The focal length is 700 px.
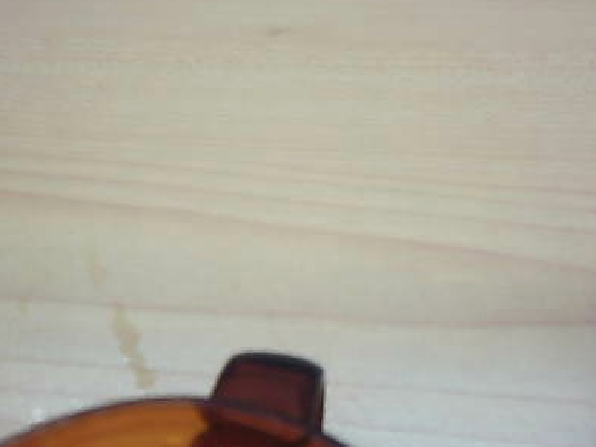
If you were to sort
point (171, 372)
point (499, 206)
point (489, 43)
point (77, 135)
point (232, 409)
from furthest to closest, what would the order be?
point (489, 43), point (77, 135), point (499, 206), point (171, 372), point (232, 409)

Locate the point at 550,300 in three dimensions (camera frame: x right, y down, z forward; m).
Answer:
(0.055, 0.017, 0.154)

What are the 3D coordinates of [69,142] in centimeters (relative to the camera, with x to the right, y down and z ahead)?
(-6.7, -2.4, 20.4)

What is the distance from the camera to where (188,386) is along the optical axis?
0.142m

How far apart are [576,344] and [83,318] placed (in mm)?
107

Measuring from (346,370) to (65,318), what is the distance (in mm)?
65

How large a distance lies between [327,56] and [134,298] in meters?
0.110

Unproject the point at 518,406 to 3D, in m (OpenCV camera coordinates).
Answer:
(0.043, 0.036, 0.136)

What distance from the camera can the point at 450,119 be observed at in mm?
203

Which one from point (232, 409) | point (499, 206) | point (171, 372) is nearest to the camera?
point (232, 409)

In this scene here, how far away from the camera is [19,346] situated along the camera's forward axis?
0.151 m

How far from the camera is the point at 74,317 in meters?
0.157

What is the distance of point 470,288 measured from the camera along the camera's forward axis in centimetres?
15.8

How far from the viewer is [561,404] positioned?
0.136 meters

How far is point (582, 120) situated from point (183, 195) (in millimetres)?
112

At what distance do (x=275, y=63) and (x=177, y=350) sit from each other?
113 millimetres

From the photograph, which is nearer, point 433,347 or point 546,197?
point 433,347

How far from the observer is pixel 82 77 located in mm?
228

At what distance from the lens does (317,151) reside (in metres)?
0.195

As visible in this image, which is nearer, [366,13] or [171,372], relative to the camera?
[171,372]

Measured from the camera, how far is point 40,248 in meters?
0.174

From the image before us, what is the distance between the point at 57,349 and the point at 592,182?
0.136 m

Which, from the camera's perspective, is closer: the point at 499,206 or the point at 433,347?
the point at 433,347
